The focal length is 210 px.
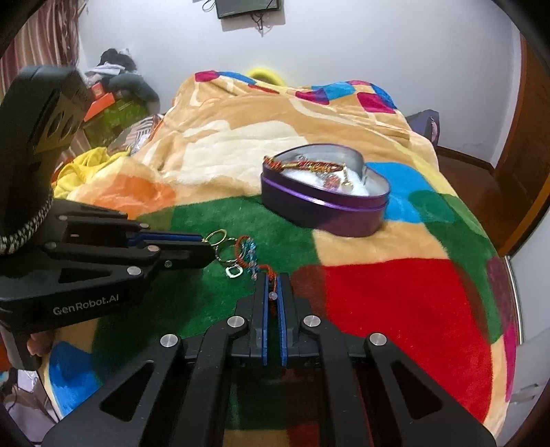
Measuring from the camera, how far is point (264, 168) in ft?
0.525

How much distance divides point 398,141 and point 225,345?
18.51 inches

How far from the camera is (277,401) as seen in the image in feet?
0.261

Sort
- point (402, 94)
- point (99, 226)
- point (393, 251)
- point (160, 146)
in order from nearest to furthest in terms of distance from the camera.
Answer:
point (99, 226), point (393, 251), point (160, 146), point (402, 94)

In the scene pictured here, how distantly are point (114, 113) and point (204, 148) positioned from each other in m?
1.532

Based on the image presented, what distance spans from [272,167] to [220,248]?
7.1 cm

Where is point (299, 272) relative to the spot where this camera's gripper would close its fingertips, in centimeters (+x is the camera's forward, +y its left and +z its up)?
(0.1, -1.9, 0.8)

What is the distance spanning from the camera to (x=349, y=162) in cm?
19.1

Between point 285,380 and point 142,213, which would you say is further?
point 142,213

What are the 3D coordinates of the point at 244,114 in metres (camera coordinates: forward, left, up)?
(0.314, 0.038, 0.186)

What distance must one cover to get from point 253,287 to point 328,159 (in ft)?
0.480

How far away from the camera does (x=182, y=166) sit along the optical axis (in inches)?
10.07

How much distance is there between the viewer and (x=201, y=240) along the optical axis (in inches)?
5.87

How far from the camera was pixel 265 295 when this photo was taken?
98mm

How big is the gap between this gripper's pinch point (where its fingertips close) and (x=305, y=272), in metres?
0.024

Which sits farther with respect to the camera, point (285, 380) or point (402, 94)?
point (402, 94)

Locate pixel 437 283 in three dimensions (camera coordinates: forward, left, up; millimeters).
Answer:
(104, -113, -37)

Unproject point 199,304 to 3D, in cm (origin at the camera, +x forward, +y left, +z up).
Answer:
(12.0, 4.2, -4.7)

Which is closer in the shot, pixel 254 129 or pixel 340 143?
pixel 340 143

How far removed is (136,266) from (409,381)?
12.8cm

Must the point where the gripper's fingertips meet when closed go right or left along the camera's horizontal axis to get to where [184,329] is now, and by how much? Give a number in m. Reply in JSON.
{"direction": "left", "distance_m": 0.049}

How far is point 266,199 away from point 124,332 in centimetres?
14.5

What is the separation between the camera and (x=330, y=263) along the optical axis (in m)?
0.131

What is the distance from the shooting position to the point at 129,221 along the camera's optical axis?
0.128m

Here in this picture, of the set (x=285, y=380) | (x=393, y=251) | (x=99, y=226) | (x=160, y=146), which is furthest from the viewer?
(x=160, y=146)

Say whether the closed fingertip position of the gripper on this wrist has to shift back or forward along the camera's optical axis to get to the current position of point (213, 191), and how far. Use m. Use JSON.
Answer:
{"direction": "forward", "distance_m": 0.070}

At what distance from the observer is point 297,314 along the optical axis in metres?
0.085
